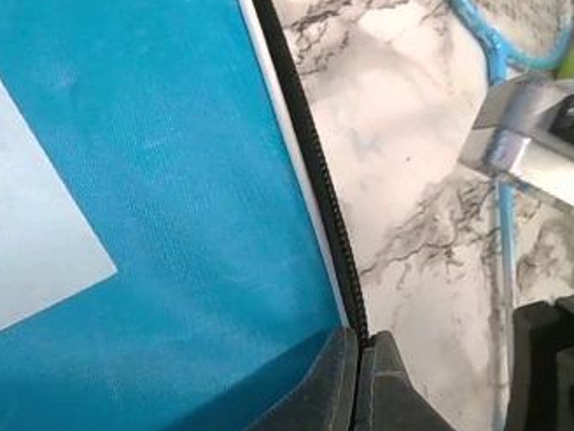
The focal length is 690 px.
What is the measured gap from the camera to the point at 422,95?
341 mm

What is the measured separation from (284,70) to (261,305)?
2.11 inches

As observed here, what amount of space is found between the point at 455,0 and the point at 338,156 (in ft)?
0.49

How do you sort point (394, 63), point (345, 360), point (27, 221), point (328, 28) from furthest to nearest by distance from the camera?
point (394, 63) > point (328, 28) > point (27, 221) > point (345, 360)

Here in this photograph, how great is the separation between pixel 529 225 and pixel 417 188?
10.5 cm

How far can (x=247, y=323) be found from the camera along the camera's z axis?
0.15m

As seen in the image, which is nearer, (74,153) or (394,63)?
(74,153)

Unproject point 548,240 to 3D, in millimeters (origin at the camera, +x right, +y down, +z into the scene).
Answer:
(158, 15, 397)

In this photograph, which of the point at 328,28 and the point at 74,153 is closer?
the point at 74,153

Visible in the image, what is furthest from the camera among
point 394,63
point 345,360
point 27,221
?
point 394,63

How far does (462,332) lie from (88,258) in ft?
0.69

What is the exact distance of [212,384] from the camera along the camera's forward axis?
0.495ft

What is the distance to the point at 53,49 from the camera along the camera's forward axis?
0.16m

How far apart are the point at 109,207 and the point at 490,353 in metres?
0.23

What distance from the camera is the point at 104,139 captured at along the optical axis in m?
0.16

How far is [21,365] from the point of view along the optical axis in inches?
5.63

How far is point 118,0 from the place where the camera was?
0.16m

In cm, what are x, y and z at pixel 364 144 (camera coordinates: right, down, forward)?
(3.4, -3.1, 30.1)

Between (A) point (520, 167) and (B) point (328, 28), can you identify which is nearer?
(A) point (520, 167)

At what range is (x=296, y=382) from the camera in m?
0.15

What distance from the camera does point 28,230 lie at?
150 millimetres

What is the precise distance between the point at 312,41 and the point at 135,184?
0.522ft

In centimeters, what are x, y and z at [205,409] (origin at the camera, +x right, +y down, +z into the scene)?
(-1.7, 4.2, 15.0)
